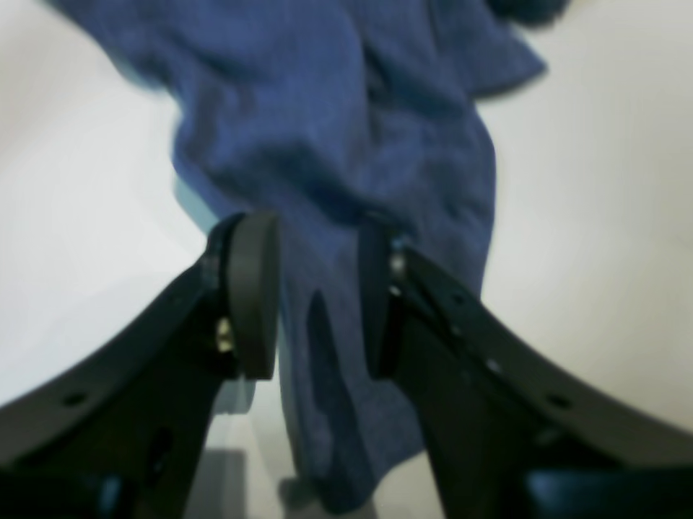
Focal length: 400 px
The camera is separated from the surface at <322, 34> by 15 centimetres.
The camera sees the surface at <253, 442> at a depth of 14 centimetres.
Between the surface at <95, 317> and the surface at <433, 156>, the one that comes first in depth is the surface at <95, 317>.
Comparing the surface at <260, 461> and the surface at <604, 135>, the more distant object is the surface at <604, 135>.
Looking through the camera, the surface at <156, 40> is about 15 centimetres away.
